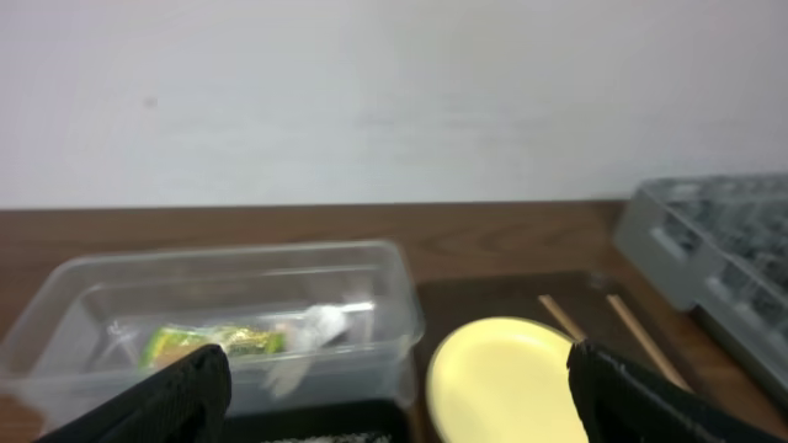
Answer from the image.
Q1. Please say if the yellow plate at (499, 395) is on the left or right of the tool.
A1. I'm going with right.

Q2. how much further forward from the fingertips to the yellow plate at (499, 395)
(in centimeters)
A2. 21 cm along the approach axis.

